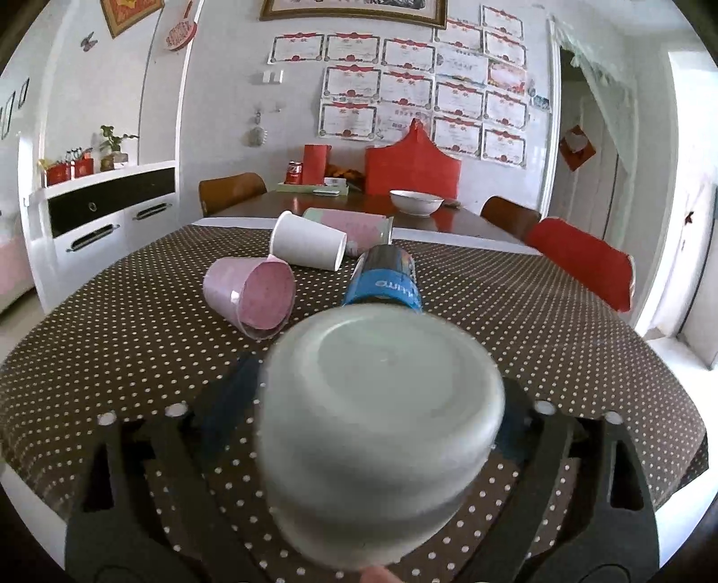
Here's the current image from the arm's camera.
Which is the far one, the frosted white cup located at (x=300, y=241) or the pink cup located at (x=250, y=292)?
The frosted white cup is more distant.
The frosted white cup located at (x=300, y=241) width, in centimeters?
Roughly 6.0 cm.
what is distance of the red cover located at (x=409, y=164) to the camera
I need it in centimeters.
That's 110.3 cm.
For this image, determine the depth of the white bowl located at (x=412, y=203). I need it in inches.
Estimated at 31.4 in.
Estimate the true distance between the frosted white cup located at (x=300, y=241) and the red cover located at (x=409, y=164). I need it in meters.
My estimate is 0.918 m.
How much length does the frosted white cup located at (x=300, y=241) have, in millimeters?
Around 97 mm, longest side.
